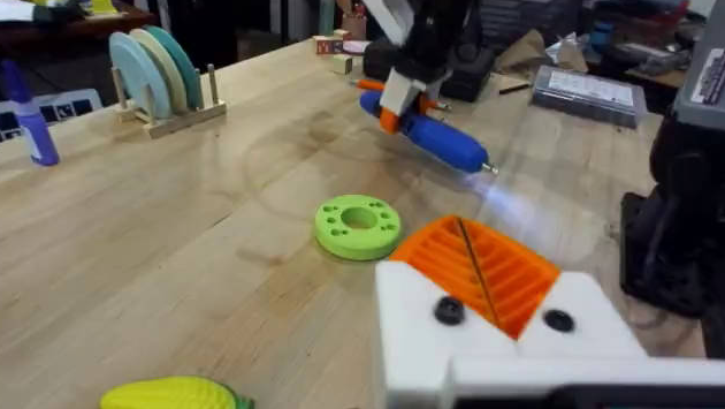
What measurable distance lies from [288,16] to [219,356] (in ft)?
8.550

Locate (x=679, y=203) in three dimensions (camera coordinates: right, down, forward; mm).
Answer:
(295, -1, 393)

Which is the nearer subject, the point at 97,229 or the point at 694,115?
the point at 694,115

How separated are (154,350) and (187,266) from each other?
0.087 m

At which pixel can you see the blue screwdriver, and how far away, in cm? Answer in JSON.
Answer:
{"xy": [436, 137], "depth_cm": 55.8}

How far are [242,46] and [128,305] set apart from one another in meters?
2.261

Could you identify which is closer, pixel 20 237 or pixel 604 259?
pixel 20 237

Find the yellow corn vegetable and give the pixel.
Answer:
(166,396)

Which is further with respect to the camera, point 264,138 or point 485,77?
point 485,77

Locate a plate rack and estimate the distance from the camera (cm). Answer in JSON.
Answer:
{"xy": [185, 121], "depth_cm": 58.6}

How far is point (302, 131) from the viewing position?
61.6 cm

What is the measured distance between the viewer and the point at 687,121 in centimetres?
35.6

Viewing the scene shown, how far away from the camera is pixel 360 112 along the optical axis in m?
0.696

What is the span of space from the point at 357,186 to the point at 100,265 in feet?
0.917

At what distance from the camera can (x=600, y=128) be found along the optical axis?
746 mm

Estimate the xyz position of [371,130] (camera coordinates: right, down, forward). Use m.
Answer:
(0.013, -0.113, 0.643)

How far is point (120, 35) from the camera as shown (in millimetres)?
521

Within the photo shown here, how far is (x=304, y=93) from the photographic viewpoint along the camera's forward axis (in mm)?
735

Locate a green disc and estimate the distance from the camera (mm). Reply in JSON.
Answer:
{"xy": [356, 225], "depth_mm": 447}

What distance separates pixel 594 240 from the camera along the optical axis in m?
0.477

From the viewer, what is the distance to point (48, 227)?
401mm
